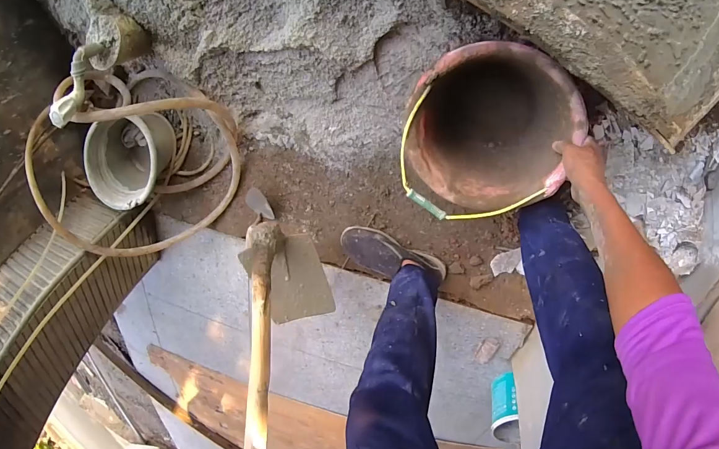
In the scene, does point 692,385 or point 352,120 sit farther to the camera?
point 352,120

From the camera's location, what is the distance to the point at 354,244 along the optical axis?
3.047ft

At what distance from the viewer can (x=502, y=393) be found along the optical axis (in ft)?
3.511

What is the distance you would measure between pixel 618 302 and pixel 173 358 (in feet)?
5.810

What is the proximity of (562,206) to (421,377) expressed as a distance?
44.4cm

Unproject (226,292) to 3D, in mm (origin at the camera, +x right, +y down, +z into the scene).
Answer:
(-450, 211, 1207)

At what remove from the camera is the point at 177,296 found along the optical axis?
129.7cm

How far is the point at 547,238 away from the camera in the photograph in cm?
61.8

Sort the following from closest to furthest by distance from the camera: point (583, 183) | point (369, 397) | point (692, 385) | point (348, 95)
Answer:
point (692, 385), point (583, 183), point (369, 397), point (348, 95)

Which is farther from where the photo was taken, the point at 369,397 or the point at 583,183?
the point at 369,397

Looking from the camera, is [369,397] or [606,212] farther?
[369,397]

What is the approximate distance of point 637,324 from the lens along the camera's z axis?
0.300 meters

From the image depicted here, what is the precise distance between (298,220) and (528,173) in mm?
576

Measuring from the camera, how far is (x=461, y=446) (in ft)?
4.599

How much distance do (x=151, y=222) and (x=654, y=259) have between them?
1.276 m

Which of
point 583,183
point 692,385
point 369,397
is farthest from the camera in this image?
point 369,397

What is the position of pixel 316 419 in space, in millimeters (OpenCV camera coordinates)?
(-225, 861, 1549)

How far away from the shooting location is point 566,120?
540mm

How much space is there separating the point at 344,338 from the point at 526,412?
61.2 centimetres

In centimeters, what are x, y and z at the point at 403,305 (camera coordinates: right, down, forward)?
(9.3, 17.3, 79.7)

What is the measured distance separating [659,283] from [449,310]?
75.2 centimetres

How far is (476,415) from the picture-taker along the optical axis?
4.151 ft

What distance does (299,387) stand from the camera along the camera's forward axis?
1.426 metres
